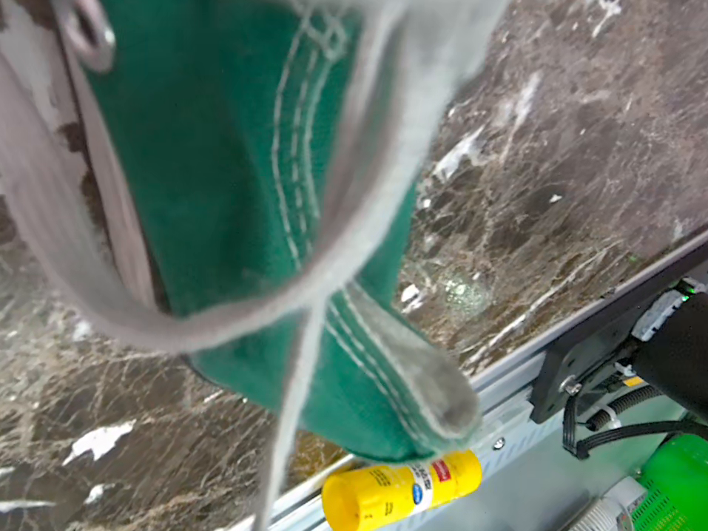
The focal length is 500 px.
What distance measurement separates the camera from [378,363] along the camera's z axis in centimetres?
8.9

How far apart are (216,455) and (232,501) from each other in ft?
0.112

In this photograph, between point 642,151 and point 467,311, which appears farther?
point 642,151

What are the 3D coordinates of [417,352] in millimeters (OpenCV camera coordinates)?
(10, 15, 95)

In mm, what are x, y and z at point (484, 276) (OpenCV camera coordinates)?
(51, 5, 225)

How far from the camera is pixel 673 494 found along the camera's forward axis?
756mm

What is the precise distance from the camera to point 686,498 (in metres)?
0.749

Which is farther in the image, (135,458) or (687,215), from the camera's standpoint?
(687,215)

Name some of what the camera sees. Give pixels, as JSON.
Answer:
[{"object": "shoe", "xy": [217, 146]}, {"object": "thin lace strand", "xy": [294, 392]}]

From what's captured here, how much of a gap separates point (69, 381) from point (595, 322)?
0.301 meters

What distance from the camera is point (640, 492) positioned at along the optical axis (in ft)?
2.427

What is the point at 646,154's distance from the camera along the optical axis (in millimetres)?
259

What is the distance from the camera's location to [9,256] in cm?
9.0

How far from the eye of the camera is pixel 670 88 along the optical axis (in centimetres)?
23.8

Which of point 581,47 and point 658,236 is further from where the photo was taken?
point 658,236

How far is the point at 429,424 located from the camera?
9.2cm

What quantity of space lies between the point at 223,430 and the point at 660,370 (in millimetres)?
294

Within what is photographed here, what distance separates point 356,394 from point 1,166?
0.249ft
